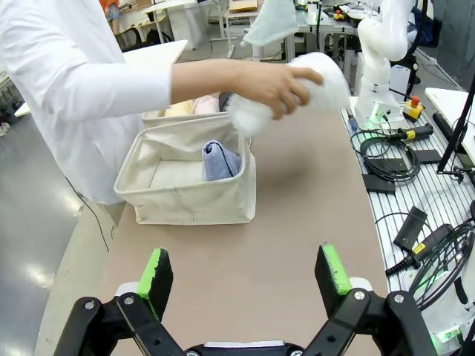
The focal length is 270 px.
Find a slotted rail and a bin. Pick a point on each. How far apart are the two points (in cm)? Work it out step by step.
Slotted rail: pixel (408, 194), depth ~ 73.2 cm
Bin: pixel (186, 201), depth ~ 52.5 cm
Gap across the image ~ 64.5 cm
Depth gap = 73.2 - 52.5 = 20.7 cm
Straight-line distance = sqrt(gap across the image**2 + depth gap**2) = sqrt(64.5**2 + 20.7**2) = 67.7 cm
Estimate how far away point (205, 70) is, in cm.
40.9
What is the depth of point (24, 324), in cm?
123.2
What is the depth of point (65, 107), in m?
0.382
